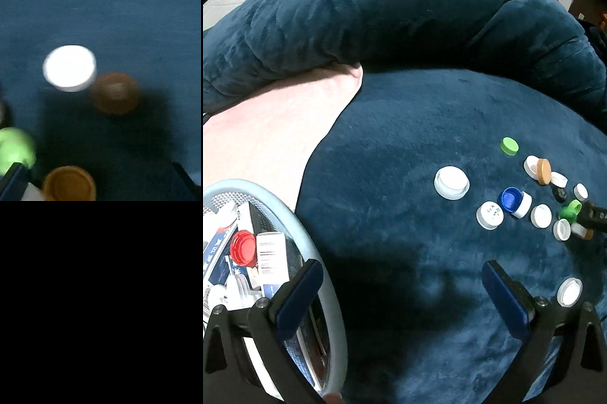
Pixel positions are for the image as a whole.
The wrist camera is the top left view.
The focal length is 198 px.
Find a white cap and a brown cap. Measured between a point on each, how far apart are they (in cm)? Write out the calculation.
White cap: pixel (70, 68), depth ≈ 13.2 cm
Brown cap: pixel (115, 93), depth ≈ 13.1 cm
Gap across the image ≈ 3.5 cm
Depth gap = 13.2 − 13.1 = 0.1 cm
Distance = √(gap across the image² + depth gap²) = √(3.5² + 0.1²) = 3.5 cm
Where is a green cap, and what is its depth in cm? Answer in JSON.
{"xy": [7, 151], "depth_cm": 12.3}
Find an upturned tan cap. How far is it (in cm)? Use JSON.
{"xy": [70, 194], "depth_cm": 12.4}
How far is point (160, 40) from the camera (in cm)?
14.6
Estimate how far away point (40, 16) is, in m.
0.153
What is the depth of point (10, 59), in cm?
14.8
